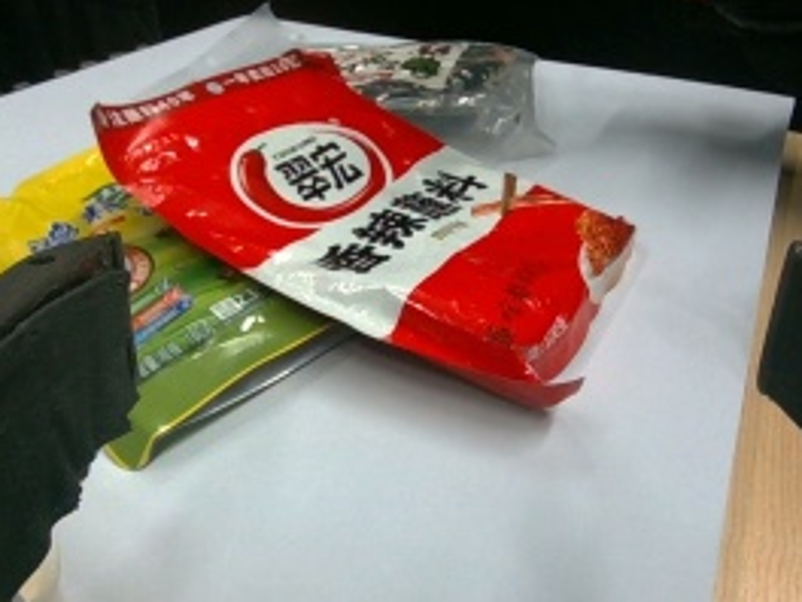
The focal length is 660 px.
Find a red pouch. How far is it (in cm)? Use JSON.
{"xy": [381, 241], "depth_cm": 26.7}
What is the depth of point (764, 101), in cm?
46.4
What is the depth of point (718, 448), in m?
0.21
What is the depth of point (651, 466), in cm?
20.5
